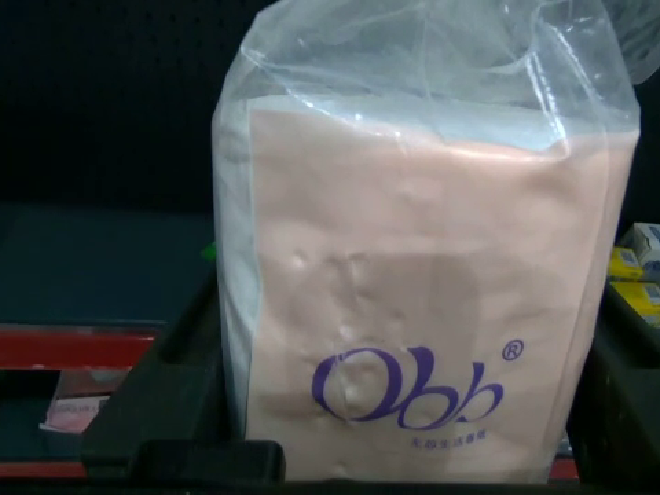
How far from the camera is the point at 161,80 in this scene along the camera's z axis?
1.406ft

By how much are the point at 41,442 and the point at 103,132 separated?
535 millimetres

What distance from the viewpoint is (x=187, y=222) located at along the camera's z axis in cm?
48.5

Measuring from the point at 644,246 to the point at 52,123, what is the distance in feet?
1.987

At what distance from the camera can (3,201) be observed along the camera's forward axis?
477mm

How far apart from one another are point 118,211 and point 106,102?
0.111 m

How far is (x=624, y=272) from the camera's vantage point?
444 millimetres

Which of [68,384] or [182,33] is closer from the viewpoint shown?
[182,33]

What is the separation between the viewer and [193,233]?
47.6 cm

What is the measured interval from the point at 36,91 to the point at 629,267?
1.942 ft

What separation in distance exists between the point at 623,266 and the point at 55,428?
0.802 m

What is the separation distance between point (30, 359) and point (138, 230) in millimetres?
145

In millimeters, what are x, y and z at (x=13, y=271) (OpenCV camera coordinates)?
(-284, 22, 425)

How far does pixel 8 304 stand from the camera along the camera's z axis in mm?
403

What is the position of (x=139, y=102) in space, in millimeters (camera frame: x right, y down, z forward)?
(-177, -136, 435)

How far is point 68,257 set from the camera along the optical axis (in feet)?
1.442

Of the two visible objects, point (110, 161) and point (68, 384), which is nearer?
point (110, 161)

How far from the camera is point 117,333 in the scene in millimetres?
395

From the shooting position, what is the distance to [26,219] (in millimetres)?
465

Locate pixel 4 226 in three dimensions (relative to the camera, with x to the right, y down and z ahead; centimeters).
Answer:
(-31.3, -2.1, 45.7)
